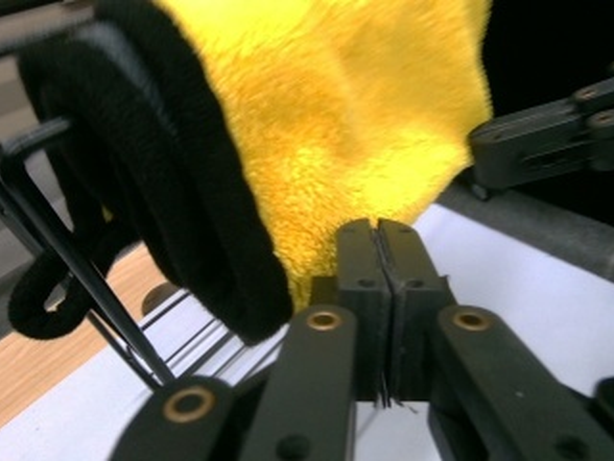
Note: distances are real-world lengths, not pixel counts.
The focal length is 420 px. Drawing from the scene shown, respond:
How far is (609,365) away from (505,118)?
0.812ft

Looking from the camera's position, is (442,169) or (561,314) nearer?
(442,169)

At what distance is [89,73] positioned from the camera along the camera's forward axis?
0.323 feet

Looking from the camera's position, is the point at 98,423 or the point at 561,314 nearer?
the point at 98,423

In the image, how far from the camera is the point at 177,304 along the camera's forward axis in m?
0.373

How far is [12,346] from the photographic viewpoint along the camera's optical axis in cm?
37.7

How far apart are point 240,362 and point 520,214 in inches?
45.32

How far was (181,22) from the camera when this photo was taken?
104 mm

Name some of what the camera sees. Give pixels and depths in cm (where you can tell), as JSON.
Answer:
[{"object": "cloth", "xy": [355, 106]}, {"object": "thick black hem", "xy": [162, 173], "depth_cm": 10.5}]

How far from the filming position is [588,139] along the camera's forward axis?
14.8 centimetres

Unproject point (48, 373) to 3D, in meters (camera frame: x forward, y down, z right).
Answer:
(0.356, 0.119, -0.214)

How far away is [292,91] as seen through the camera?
0.388 ft

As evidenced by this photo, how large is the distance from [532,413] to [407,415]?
0.271m

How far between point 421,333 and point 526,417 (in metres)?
0.026

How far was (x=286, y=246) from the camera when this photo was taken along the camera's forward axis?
0.109 m

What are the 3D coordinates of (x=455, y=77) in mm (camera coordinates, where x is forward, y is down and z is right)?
(156, -58, 57)

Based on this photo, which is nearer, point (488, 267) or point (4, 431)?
point (4, 431)

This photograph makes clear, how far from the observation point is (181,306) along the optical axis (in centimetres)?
37.2
